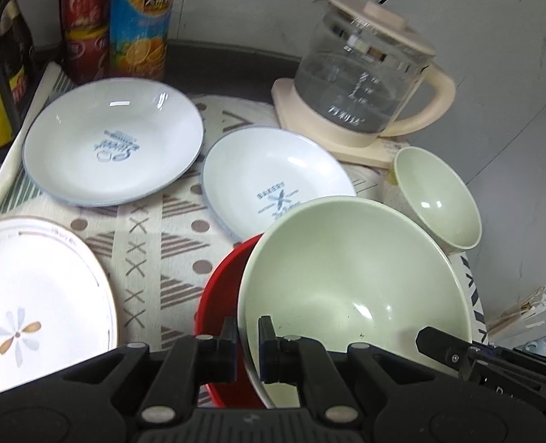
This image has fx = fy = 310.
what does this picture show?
a black gripper is by a pale green bowl over a red dish, on a patterned cloth with plates, another bowl and a glass pot around it.
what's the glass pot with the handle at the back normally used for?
it's normally used for holding and pouring hot drinks like coffee or tea.
Which one is less deep in the scene, the small plate marked BAKERY near (x=274, y=187) or the red bowl near (x=218, y=296)?
the red bowl
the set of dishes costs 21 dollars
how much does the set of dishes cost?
the set of dishes costs 21 dollars.
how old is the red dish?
can't tell from a photo.
